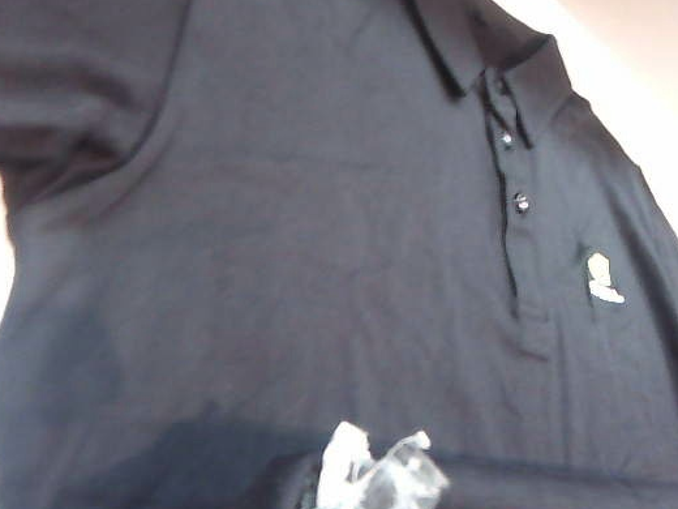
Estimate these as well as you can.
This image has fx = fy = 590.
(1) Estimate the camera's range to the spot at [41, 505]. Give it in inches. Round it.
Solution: 6 inches
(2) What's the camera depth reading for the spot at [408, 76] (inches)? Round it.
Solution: 12 inches
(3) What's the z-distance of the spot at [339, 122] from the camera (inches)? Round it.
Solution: 10 inches
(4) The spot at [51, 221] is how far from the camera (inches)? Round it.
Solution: 6 inches
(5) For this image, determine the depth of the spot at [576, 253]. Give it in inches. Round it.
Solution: 15 inches
